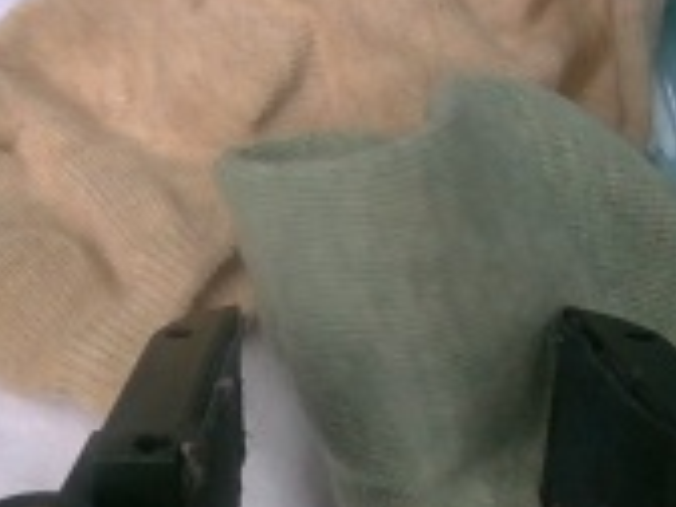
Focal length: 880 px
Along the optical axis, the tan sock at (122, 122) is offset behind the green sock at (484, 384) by 53mm.
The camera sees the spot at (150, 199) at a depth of 131mm.
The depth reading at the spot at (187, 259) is 123mm.
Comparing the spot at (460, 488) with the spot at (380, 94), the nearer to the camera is the spot at (460, 488).
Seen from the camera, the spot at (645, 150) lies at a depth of 142mm.
